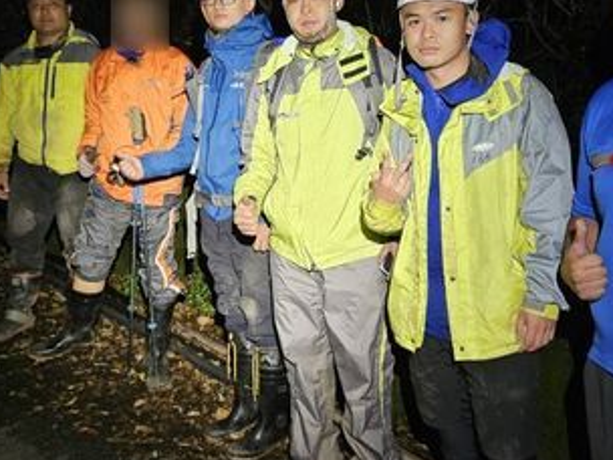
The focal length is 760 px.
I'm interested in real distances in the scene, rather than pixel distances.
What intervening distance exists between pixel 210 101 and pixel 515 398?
2.24m

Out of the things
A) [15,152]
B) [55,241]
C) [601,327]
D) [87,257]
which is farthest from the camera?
[55,241]

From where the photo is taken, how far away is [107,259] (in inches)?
203

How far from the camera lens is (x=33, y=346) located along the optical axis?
18.3 feet

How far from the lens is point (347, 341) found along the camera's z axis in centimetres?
334

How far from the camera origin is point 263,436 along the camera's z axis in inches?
166

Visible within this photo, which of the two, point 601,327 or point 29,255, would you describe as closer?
point 601,327

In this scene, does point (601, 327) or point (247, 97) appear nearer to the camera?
point (601, 327)

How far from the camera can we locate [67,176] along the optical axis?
5.53 metres

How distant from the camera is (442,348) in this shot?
287 centimetres

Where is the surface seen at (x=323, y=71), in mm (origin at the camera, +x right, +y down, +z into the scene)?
(75, -690, 3255)

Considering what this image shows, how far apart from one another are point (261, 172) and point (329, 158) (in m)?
0.45

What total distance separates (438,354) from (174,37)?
6253mm

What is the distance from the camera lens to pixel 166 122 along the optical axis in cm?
459

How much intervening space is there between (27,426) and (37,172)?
1.96 meters

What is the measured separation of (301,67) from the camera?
10.9ft

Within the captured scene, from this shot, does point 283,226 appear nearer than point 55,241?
Yes

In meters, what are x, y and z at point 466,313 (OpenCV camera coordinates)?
(0.57, 0.30, 2.70)

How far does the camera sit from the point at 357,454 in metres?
3.58

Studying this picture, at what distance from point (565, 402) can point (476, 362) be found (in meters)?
1.90

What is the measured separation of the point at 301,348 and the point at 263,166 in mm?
860

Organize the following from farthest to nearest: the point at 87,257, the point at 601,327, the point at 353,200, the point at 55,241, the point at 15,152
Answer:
the point at 55,241 > the point at 15,152 > the point at 87,257 > the point at 353,200 > the point at 601,327

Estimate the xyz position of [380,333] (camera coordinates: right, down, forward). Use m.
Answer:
(0.33, 0.46, 3.37)
